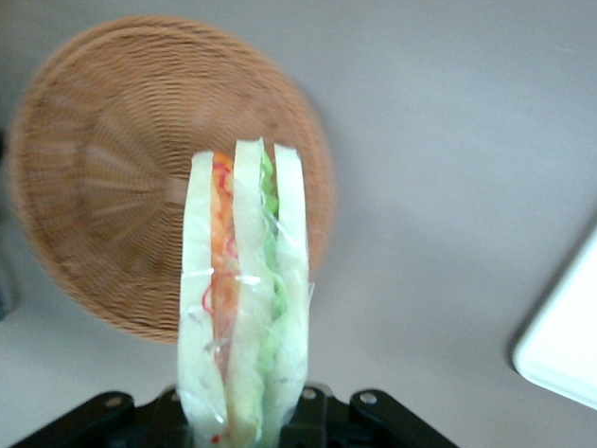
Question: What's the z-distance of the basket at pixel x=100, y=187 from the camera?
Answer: 36.3cm

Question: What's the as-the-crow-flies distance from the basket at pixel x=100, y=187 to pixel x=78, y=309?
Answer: 15.3cm

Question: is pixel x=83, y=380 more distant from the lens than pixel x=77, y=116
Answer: yes

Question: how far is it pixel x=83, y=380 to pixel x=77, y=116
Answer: 30.6cm

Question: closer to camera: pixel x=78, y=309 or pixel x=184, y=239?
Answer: pixel x=184, y=239

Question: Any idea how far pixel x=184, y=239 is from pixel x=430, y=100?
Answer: 30.3cm

